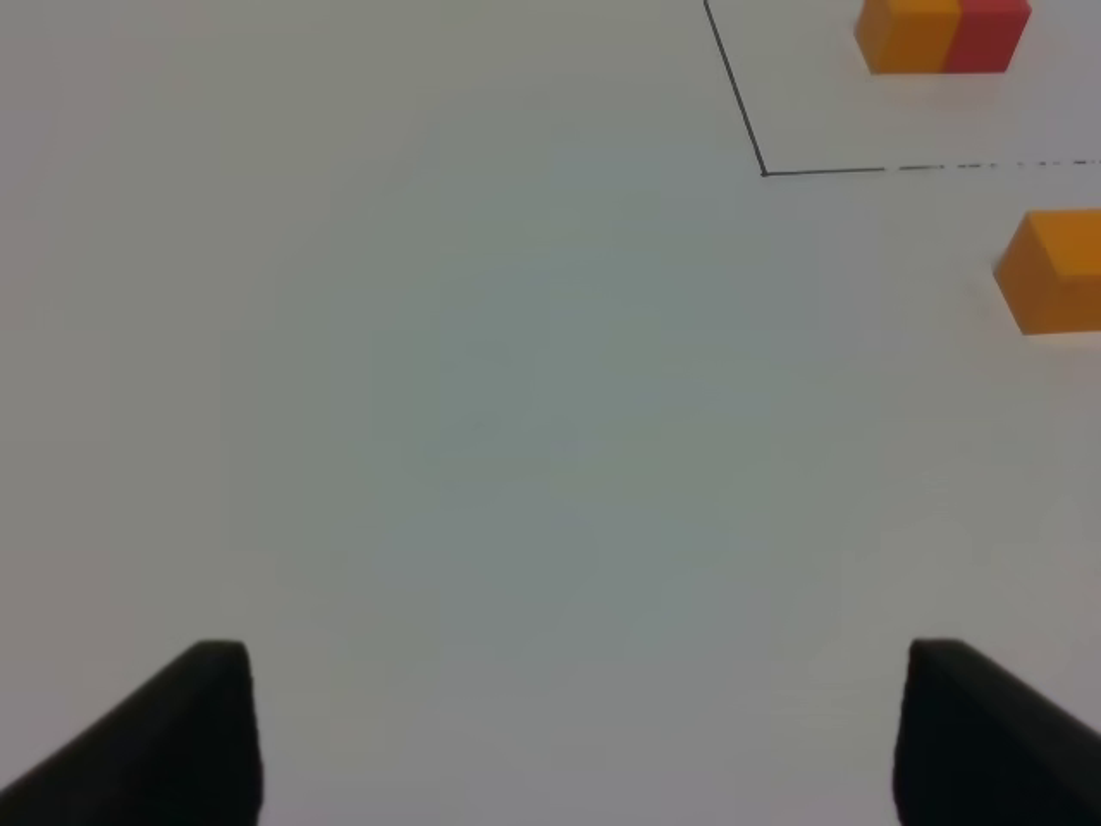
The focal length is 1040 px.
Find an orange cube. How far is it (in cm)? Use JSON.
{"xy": [1053, 271], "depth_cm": 43.6}
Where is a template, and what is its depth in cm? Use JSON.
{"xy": [826, 104], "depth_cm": 55.4}
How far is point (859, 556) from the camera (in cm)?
38.7
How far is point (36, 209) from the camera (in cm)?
49.2
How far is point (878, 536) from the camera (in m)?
0.393
